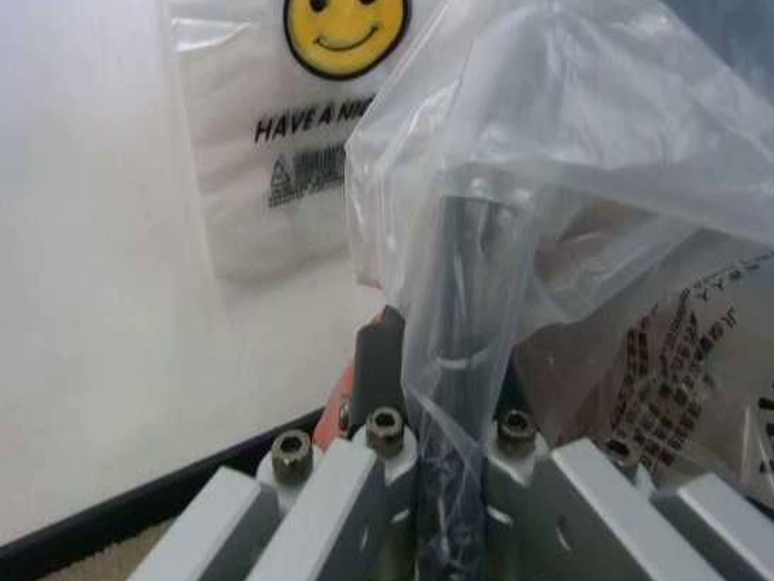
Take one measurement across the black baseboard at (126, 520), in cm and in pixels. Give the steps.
Actual size ~ 4.7 cm
Opposite edges: (116, 496), (133, 535)
Size in the image = sqrt((133 - 116)**2 + (535 - 496)**2) = 43 px
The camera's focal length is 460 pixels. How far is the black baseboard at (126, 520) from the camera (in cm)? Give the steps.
Distance from the camera = focal length * actual size / size in the image = 460 * 4.7 / 43 = 50.3 cm
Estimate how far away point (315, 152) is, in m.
0.462
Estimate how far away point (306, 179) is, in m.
0.470
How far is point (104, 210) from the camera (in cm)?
41.5
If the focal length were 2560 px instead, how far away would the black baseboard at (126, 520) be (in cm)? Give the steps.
Distance from the camera = focal length * actual size / size in the image = 2560 * 4.7 / 43 = 279.8 cm
